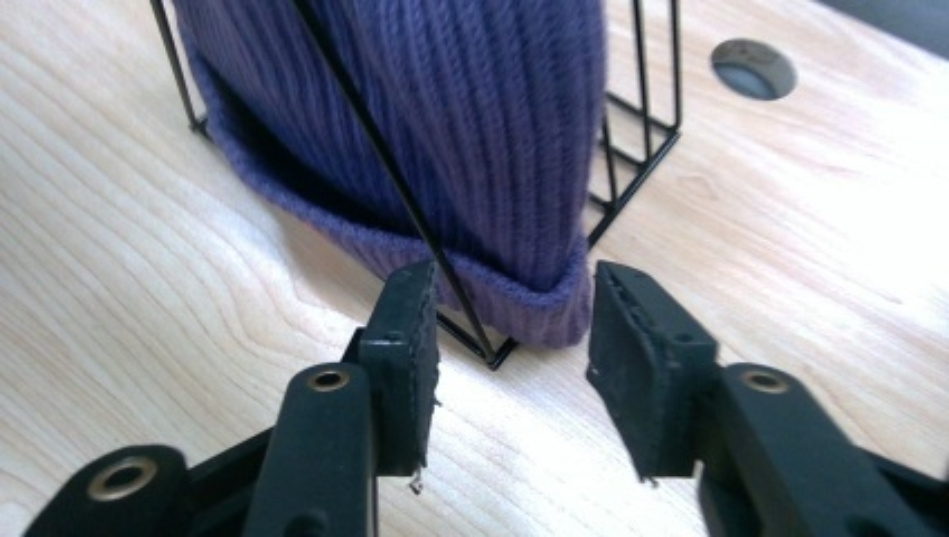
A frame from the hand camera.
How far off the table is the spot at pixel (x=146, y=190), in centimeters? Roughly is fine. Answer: Approximately 0 centimeters.
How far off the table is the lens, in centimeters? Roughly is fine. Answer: Approximately 19 centimeters.
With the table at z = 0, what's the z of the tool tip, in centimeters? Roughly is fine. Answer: Approximately 9 centimeters.
